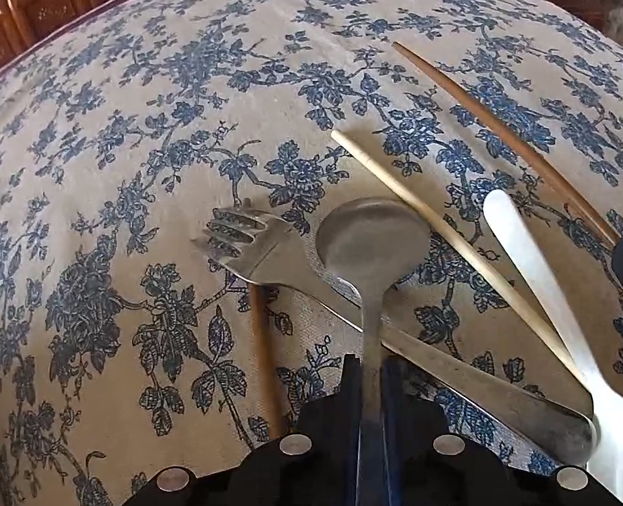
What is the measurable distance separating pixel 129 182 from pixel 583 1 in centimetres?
109.2

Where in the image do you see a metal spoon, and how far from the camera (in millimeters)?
(373,243), 151 millimeters

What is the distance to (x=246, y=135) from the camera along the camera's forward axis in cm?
20.2

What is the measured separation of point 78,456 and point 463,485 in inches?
5.60

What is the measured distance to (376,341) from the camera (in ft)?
0.414

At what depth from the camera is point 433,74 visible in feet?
0.694

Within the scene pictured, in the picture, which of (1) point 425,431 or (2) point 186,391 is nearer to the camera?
(1) point 425,431

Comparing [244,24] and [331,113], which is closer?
[331,113]

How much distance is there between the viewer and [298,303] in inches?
5.74

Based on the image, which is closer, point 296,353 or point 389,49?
point 296,353

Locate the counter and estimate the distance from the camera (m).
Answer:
[115,102], 0.250 m

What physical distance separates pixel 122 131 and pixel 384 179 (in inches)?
6.52

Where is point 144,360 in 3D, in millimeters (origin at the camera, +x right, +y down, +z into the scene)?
(-66, 40, 142)

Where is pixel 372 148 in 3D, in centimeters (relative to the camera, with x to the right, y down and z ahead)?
(2.8, -5.0, 18.4)

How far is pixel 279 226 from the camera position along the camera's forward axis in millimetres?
164

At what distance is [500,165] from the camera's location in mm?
169

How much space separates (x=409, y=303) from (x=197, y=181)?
4.62 inches

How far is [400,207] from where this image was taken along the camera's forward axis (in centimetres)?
15.9

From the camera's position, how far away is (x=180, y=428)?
0.126 metres
